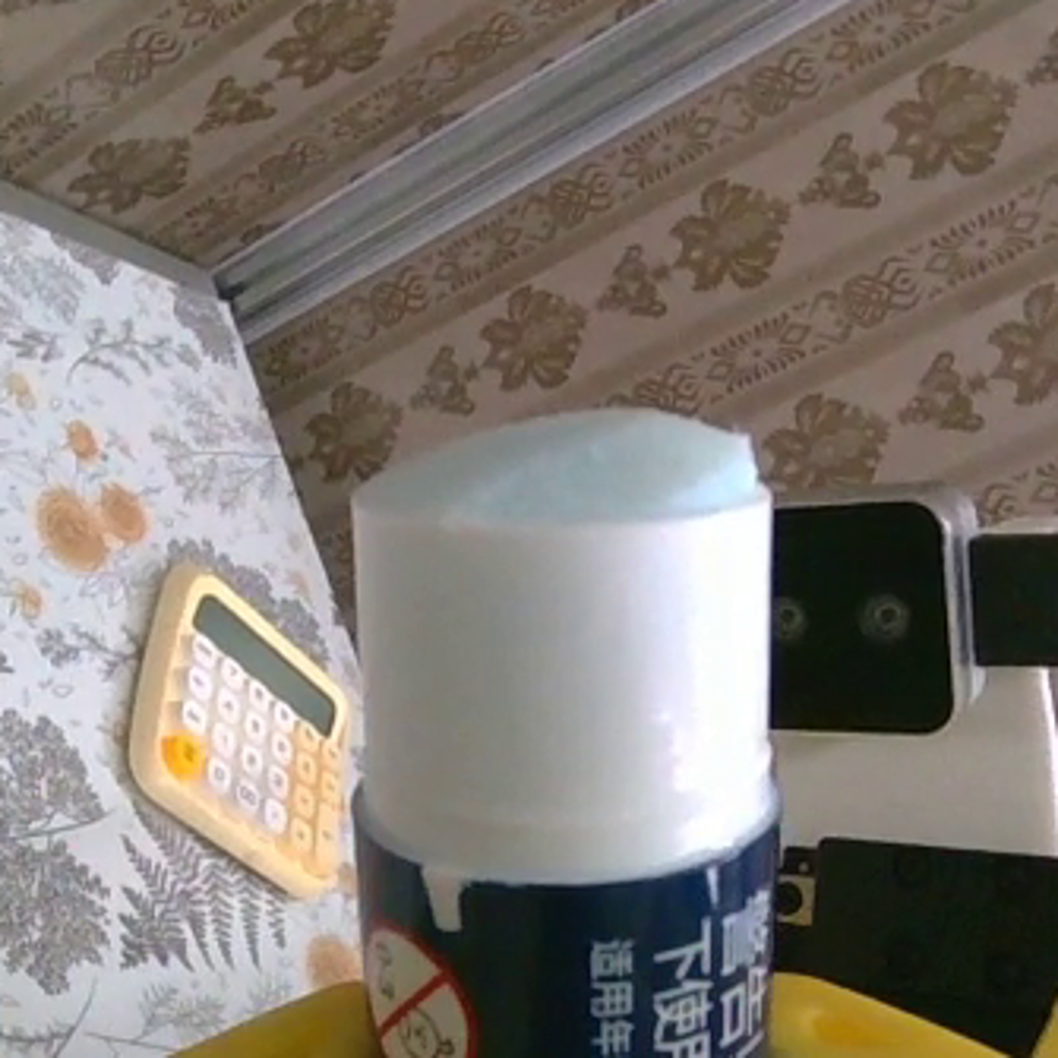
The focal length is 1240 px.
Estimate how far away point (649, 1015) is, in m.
0.063
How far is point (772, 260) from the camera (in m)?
0.720
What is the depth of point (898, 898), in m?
0.206
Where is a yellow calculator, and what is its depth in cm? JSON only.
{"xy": [235, 740], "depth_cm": 54.6}
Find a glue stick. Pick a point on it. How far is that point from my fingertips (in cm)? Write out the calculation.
Where the fingertips would meet: at (568, 1049), depth ≈ 9.4 cm
Glue stick: at (566, 573), depth ≈ 5.9 cm
Ahead = object depth - fingertip depth = 5.9 - 9.4 = -3.5 cm
Right of the fingertips ≈ -0.1 cm
Down from the fingertips ≈ -3.6 cm
Straight-line distance = sqrt(ahead^2 + right^2 + down^2) = sqrt((-3.5)^2 + (-0.1)^2 + (-3.6)^2) = 5.0 cm
